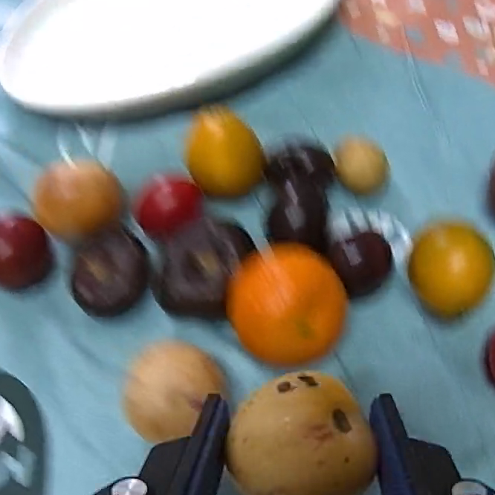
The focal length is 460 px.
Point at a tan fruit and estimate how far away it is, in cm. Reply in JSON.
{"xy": [300, 450], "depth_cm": 9.3}
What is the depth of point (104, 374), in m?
0.187
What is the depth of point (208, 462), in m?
0.093
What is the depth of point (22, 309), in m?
0.201
